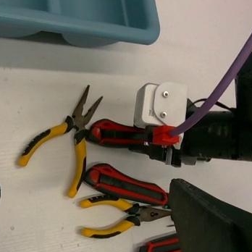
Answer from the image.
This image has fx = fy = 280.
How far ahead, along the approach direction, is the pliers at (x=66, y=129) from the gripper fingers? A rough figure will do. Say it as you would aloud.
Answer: one hundred eighty-one millimetres
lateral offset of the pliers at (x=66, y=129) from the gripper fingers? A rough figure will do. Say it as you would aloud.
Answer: thirty-two millimetres left
